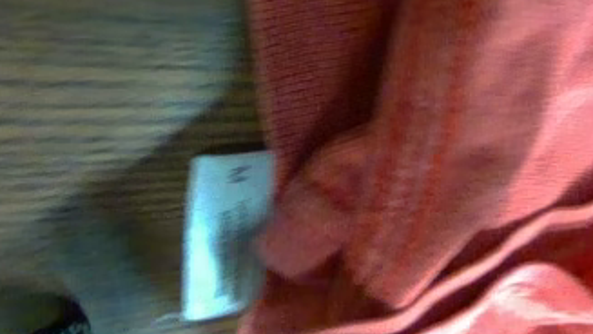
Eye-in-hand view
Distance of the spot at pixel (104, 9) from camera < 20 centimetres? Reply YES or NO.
YES.
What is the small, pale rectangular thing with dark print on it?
It is a tag attached to the fabric.
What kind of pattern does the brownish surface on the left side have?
It has a pattern of fine lines, like wood grain.
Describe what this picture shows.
A blurry close-up shows a reddish-pink piece of fabric with a white tag, lying on a brownish, streaked surface.
